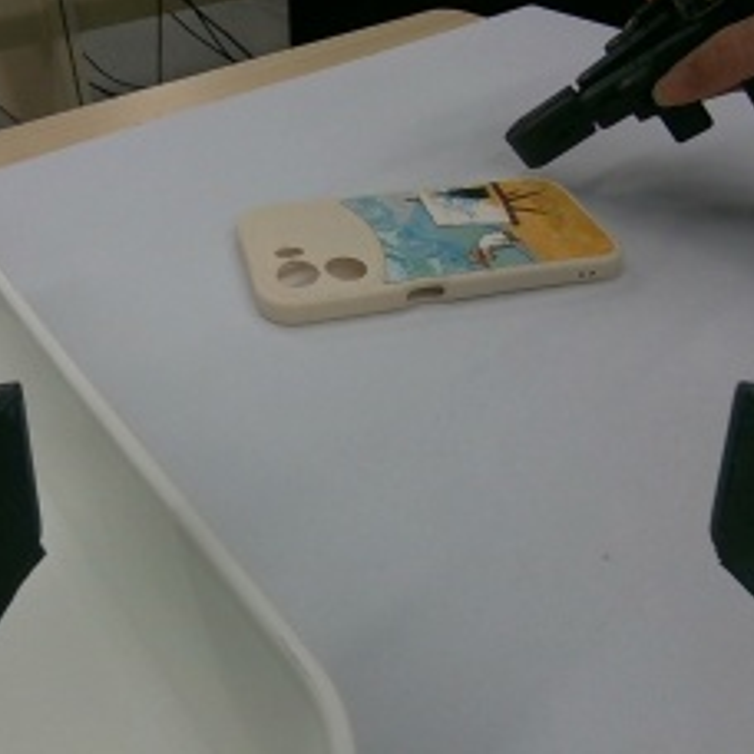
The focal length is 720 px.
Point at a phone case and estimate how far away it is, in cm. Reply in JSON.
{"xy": [372, 252], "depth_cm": 31.6}
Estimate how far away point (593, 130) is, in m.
0.360
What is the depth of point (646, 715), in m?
0.183
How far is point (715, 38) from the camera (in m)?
0.303
